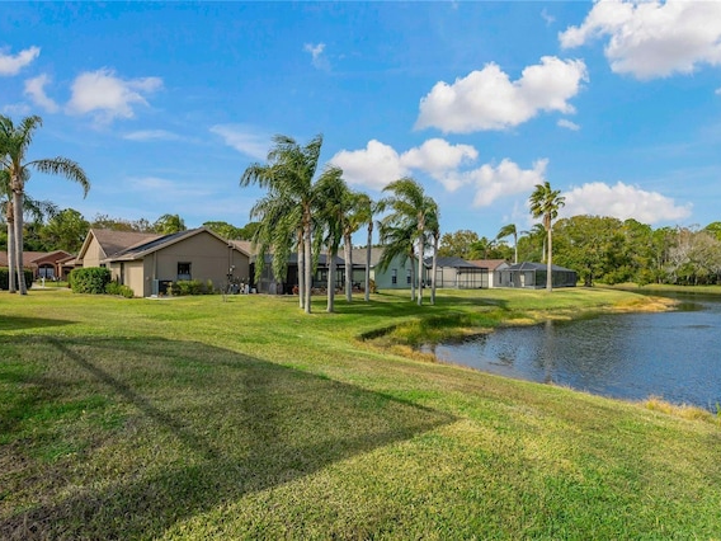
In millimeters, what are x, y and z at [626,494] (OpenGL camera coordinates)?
(2296, -1936, -3858)

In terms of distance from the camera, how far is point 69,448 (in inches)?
148

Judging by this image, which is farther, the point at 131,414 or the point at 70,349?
the point at 70,349

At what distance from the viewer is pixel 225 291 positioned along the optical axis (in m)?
28.9

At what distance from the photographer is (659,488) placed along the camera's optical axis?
407cm

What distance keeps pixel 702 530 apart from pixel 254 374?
18.3 ft

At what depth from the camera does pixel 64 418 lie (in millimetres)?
4379

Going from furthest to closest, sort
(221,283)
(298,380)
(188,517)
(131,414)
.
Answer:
(221,283) > (298,380) > (131,414) > (188,517)

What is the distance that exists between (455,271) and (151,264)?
1551 inches

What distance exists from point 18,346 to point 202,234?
71.0 feet

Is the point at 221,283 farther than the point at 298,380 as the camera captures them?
Yes

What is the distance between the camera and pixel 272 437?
4346mm

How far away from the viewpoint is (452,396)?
6602mm

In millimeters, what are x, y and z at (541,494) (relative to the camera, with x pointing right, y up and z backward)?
(1484, -1841, -3651)

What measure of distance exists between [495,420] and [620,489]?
169cm

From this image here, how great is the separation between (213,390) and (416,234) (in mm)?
22841

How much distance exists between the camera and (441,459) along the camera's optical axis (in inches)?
164

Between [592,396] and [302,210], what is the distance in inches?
561

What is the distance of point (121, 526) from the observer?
9.12ft

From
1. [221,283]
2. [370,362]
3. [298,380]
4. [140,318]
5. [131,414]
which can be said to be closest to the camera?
[131,414]

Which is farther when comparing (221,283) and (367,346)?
(221,283)

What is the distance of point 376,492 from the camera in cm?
343

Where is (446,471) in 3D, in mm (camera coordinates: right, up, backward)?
(750, -1766, -3877)
